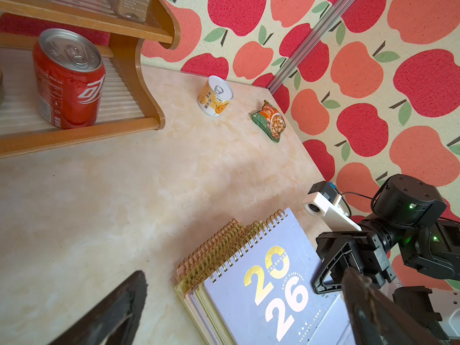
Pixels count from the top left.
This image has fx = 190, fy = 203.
My fingers vs the lilac cover at (x=267, y=286): how far apart, left to right? Report lengths in millimeters. Answer in JSON. Count right as positive. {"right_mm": 34}
Which side would I find the red can at (x=66, y=81) on relative to my fingers, left or right? Answer in JSON. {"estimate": "left"}
lateral/vertical alignment correction for the yellow can at (x=215, y=96)
Report lengths in millimeters. Answer in JSON. Positive means right and down. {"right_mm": -62, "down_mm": -24}
